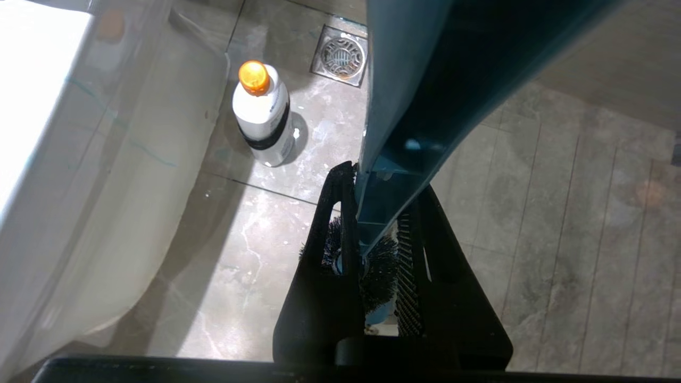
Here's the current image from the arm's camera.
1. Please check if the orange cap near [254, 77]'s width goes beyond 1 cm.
yes
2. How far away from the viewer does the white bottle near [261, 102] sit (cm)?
From the viewpoint of this photo, the white bottle near [261, 102] is 37.8 cm away.
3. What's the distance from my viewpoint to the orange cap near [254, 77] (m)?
Along the camera's viewing axis, the orange cap near [254, 77] is 0.348 m out.
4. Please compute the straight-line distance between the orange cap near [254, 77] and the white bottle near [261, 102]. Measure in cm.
The vector from the orange cap near [254, 77] to the white bottle near [261, 102] has a length of 3.5 cm.
